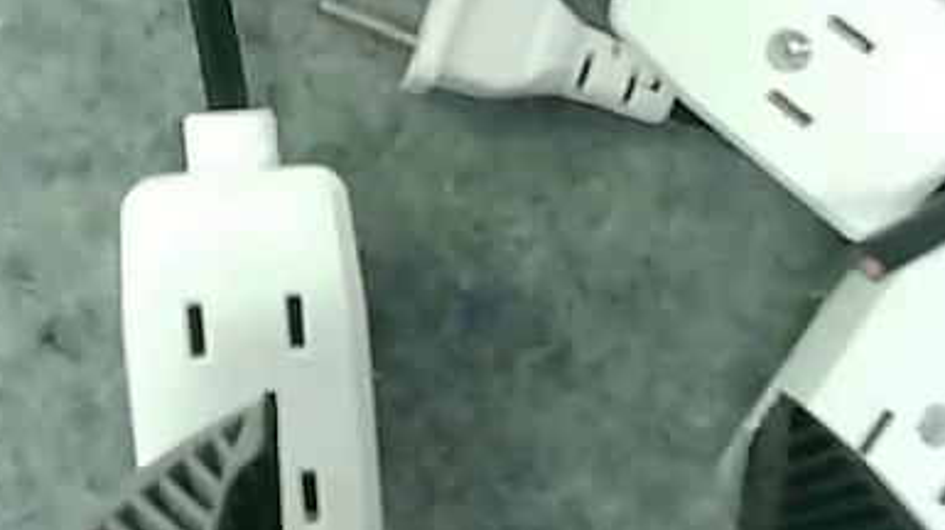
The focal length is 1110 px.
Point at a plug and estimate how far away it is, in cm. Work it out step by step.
Position in the image: (244, 303)
Endpoints: (127, 350), (366, 330)
Apparent size = sqrt((366 - 127)^2 + (350 - 330)^2) = 240 px
Real size ≈ 2.9 cm
Distance = focal length * real size / apparent size = 1110 * 2.9 / 240 = 13.4 cm
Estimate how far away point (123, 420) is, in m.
0.158
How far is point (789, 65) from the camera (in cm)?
15.0
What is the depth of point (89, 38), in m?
0.164
